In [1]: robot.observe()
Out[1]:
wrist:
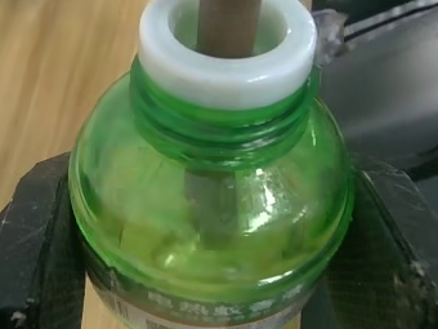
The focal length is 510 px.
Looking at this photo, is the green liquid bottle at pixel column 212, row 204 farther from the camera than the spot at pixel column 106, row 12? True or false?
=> false
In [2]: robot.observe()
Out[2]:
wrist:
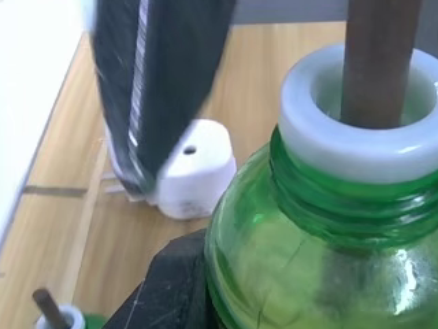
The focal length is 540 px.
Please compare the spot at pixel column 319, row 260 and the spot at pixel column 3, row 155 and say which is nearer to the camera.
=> spot at pixel column 319, row 260
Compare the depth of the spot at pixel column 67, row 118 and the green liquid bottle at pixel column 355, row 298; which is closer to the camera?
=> green liquid bottle at pixel column 355, row 298
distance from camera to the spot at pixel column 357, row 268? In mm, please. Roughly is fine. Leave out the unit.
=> 61
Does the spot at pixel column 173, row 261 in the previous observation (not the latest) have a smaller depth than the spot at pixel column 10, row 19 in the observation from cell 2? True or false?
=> true
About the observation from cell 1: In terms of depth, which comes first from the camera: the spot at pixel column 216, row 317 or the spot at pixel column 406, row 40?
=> spot at pixel column 216, row 317
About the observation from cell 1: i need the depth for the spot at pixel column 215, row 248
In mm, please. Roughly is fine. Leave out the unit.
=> 67
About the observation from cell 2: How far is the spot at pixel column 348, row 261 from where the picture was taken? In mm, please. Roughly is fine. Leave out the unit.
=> 61
